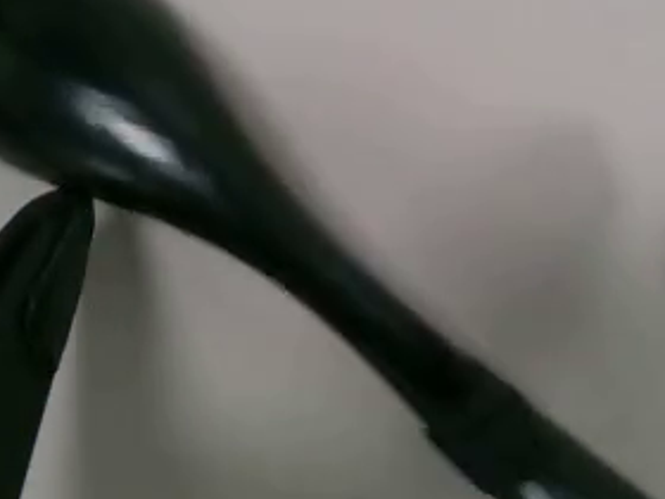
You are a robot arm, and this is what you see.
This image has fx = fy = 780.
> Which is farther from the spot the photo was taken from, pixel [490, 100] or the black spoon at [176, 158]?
pixel [490, 100]
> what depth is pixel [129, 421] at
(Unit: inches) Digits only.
5.2
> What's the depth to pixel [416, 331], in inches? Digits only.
5.1
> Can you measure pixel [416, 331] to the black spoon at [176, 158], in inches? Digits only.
1.9
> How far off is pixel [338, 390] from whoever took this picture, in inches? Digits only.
5.4
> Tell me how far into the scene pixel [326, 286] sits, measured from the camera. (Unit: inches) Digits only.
5.0
